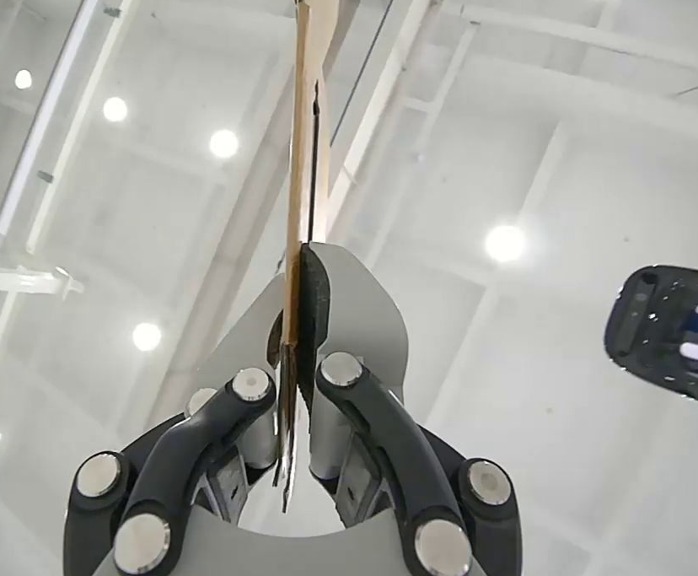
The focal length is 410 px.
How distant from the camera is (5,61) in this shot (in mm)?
3625

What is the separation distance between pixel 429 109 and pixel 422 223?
3.189 ft

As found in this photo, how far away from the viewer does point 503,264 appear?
345.1 centimetres

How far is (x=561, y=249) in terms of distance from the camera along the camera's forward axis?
330.3 cm

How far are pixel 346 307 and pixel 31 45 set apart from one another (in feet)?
17.637

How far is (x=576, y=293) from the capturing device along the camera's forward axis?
3.304 meters

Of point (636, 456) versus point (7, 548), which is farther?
point (7, 548)

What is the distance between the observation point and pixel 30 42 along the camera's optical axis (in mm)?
3609

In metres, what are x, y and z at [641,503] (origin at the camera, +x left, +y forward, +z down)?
(-2.249, 3.294, 1.675)

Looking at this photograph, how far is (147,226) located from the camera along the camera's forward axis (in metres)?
3.631

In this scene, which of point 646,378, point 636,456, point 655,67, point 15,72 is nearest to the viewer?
point 646,378

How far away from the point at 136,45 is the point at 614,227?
447.5 cm

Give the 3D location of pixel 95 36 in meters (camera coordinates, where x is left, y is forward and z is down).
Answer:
(2.348, 3.351, -2.301)

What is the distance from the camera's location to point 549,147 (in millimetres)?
3197

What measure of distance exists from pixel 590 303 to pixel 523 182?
107.1cm

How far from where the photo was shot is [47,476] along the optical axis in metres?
3.875

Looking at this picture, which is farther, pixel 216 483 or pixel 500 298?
pixel 500 298
